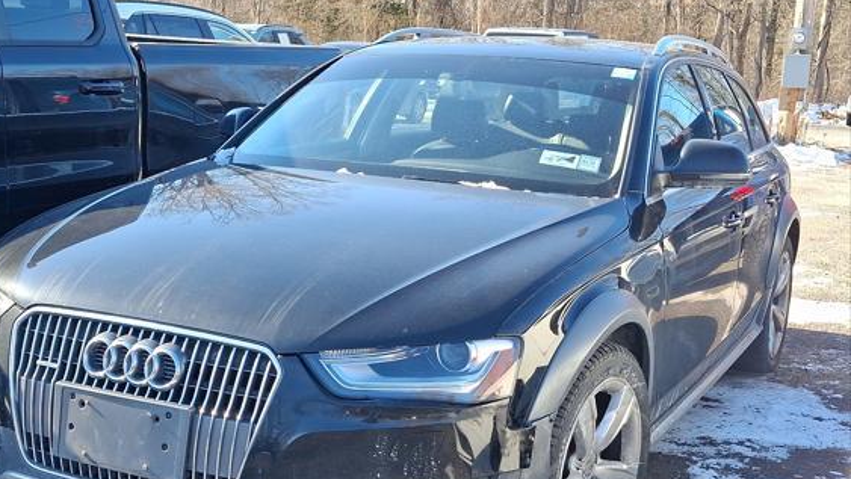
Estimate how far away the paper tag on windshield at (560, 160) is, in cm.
404.3
